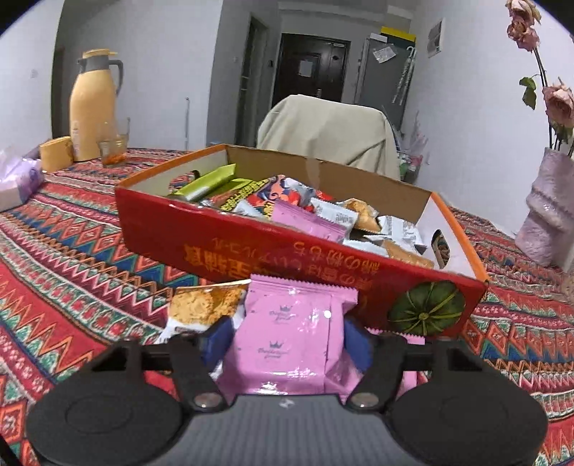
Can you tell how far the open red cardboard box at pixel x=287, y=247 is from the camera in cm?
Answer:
The distance from the camera to the open red cardboard box at pixel x=287, y=247 is 17.5 cm.
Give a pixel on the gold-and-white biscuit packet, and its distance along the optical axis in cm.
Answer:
x=201, y=310, 16.5 cm
